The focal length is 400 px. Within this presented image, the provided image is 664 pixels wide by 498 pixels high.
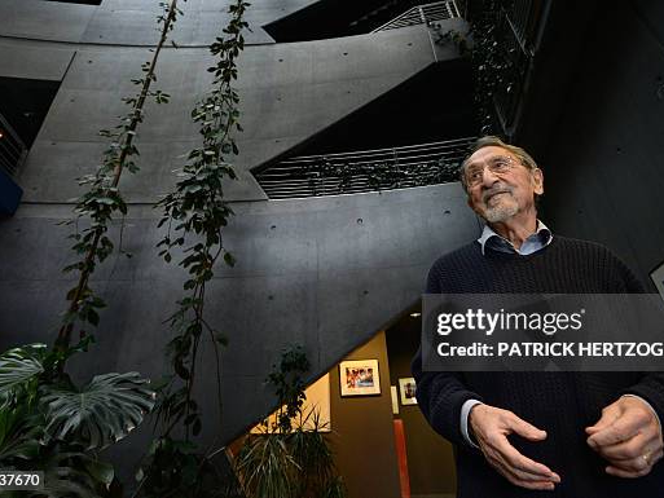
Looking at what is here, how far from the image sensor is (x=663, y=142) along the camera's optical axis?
243 centimetres

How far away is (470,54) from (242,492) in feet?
22.2

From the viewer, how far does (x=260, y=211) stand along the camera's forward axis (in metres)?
5.32

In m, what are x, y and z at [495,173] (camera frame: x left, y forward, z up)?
(-0.48, 1.15, 0.22)

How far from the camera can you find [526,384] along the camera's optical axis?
86 cm

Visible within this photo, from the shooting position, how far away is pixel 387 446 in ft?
17.6

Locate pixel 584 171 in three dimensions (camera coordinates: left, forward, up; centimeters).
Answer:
(-229, 353, 70)

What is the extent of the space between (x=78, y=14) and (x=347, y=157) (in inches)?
216

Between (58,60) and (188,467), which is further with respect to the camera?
(58,60)

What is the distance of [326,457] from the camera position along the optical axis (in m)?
4.17

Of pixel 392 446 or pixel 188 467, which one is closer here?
pixel 188 467

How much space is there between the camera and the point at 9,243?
4.98m

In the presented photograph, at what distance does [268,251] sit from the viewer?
5063 mm

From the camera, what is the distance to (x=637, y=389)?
2.46ft

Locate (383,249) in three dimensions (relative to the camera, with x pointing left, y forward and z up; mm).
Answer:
(-646, 4932, 0)

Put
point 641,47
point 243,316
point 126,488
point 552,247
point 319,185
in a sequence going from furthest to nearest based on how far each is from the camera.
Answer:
point 319,185 > point 243,316 > point 126,488 > point 641,47 > point 552,247

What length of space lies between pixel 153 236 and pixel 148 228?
0.14 meters

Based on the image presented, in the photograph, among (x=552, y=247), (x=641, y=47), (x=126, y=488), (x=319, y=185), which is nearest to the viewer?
(x=552, y=247)

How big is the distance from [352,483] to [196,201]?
4042mm

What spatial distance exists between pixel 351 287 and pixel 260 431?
1930mm

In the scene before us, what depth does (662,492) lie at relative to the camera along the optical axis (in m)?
0.72

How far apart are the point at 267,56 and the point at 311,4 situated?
2099mm

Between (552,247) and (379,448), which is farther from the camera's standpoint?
(379,448)
